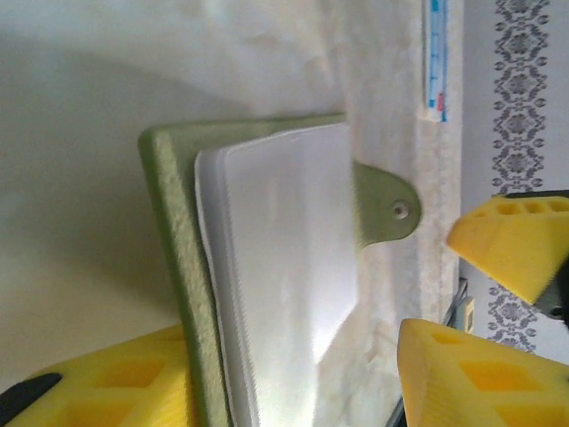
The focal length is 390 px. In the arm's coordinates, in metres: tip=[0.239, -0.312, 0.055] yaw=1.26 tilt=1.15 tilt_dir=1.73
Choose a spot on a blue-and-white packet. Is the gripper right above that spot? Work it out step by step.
Blue-and-white packet: at (437, 36)
Where the gripper would land: (182, 310)
Error right in the image ≈ 0.306 m
Error up in the image ≈ 0.180 m
Image right, in the arm's axes = (cos(yaw), sin(yaw)) = (cos(1.26), sin(1.26)) = (0.306, 0.952)
Image up, in the arm's axes = (-sin(yaw), cos(yaw)) = (-0.952, 0.306)
Move = error right * image right + error up * image up = 0.306 * (0.306, 0.952) + 0.180 * (-0.952, 0.306) = (-0.078, 0.346) m
New position = tip + move = (0.239, -0.312) + (-0.078, 0.346) = (0.161, 0.034) m
Length of the move = sqrt((-0.078)^2 + 0.346^2) = 0.355 m
Lined up (within 0.02 m)? 0.355 >= 0.02, so no
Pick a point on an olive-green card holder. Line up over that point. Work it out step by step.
Olive-green card holder: at (170, 253)
Where the gripper would land: (182, 310)
Error right in the image ≈ -0.037 m
Error up in the image ≈ 0.026 m
Image right, in the arm's axes = (cos(yaw), sin(yaw)) = (cos(1.26), sin(1.26)) = (0.306, 0.952)
Image up, in the arm's axes = (-sin(yaw), cos(yaw)) = (-0.952, 0.306)
Move = error right * image right + error up * image up = -0.037 * (0.306, 0.952) + 0.026 * (-0.952, 0.306) = (-0.036, -0.027) m
New position = tip + move = (0.239, -0.312) + (-0.036, -0.027) = (0.203, -0.339) m
Length of the move = sqrt((-0.036)^2 + (-0.027)^2) = 0.045 m
Already lined up (within 0.02 m)? 0.045 >= 0.02, so no
